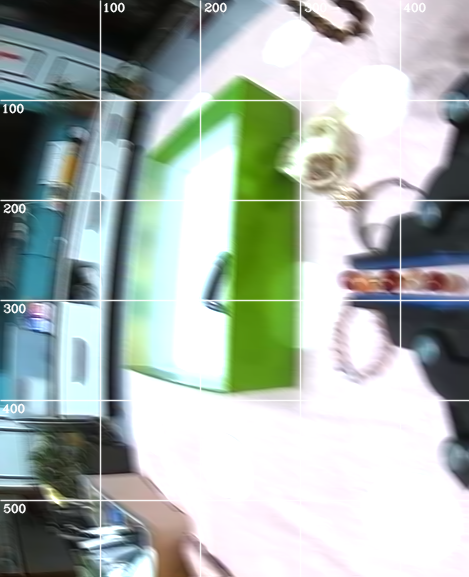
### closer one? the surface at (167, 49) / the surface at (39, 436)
the surface at (39, 436)

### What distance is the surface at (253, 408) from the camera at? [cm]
about 32 centimeters

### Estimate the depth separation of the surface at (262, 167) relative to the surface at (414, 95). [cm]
about 6 centimeters

